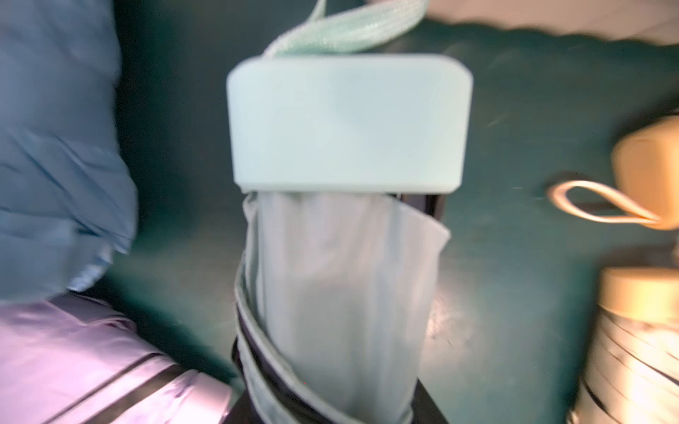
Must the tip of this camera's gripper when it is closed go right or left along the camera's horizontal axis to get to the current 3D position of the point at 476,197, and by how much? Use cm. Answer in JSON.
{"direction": "right", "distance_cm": 8.3}

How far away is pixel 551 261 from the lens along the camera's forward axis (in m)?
0.147

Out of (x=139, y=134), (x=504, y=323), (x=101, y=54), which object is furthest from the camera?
(x=504, y=323)

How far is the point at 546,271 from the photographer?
0.148 m

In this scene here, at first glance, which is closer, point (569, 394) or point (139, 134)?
point (139, 134)

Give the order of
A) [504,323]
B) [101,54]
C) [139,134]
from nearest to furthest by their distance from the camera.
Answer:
[101,54] < [139,134] < [504,323]

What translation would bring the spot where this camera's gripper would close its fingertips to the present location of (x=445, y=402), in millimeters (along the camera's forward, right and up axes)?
(66, 75, -60)

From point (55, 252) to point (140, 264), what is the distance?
4.3cm

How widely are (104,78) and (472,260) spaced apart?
21.1 cm

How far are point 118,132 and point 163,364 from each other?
126 mm

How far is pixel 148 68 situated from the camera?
0.124m

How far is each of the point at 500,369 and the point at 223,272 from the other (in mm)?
189

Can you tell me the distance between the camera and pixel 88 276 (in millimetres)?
115

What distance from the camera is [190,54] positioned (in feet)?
0.407

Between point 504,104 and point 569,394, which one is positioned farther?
point 569,394

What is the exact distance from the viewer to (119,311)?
14.7 cm

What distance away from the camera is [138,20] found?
0.121 m

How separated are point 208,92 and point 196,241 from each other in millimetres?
77

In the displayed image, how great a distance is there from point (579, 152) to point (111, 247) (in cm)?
25.9

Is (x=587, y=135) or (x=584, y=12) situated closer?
(x=584, y=12)

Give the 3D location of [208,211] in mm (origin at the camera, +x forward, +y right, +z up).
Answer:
(136, -73, 9)

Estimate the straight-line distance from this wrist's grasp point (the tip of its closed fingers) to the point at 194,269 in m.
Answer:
0.100

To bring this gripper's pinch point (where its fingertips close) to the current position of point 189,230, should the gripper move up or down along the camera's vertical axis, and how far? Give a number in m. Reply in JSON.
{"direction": "up", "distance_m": 0.049}

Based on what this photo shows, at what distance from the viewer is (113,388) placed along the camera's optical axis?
0.418ft

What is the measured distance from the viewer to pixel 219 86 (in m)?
0.127

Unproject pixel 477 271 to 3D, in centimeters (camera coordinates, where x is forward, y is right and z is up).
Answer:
(14.7, 8.8, -2.5)

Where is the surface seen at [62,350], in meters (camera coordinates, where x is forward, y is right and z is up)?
(0.124, -0.144, -0.060)
